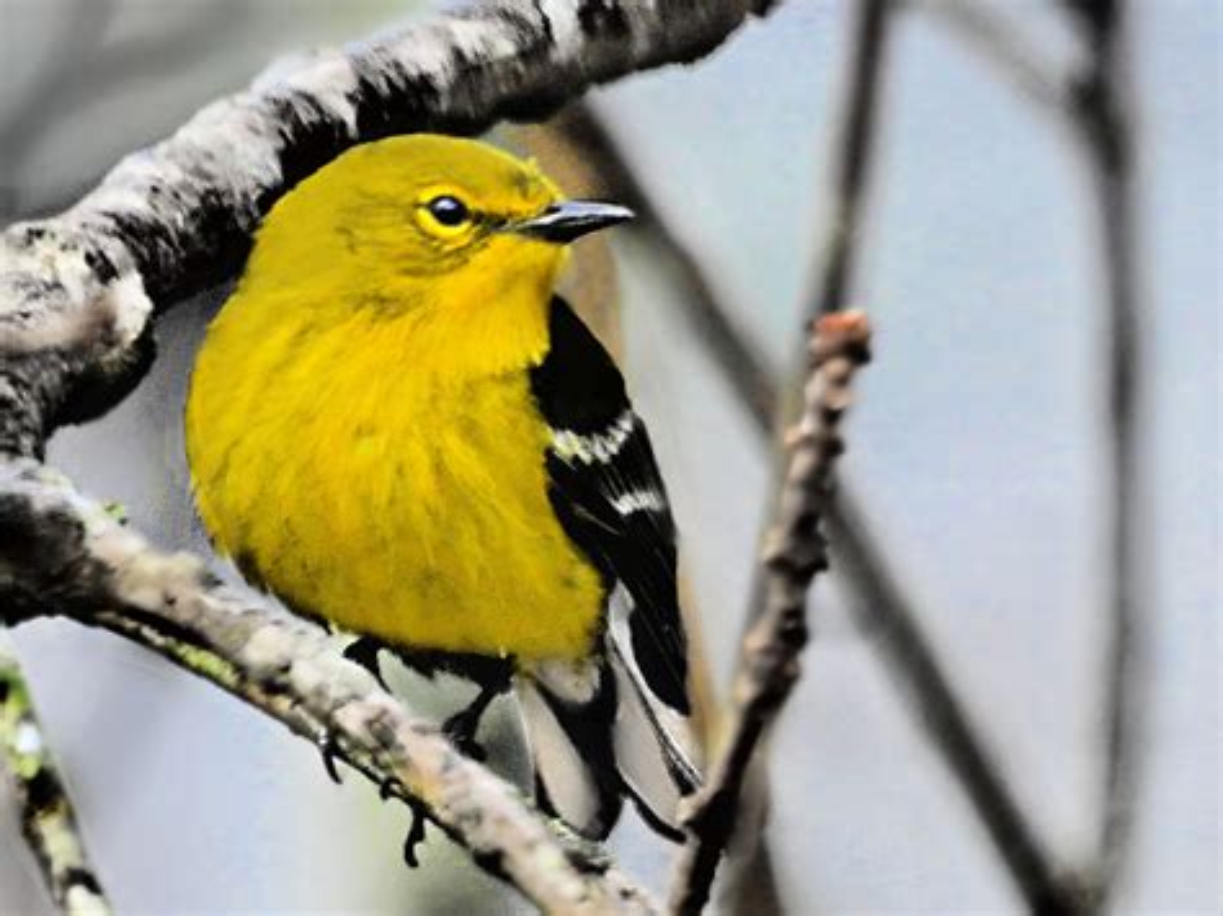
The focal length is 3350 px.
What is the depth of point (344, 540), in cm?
38.5
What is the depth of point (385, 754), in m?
0.34
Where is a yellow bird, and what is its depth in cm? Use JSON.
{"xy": [455, 460], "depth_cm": 38.5}
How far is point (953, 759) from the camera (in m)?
0.39
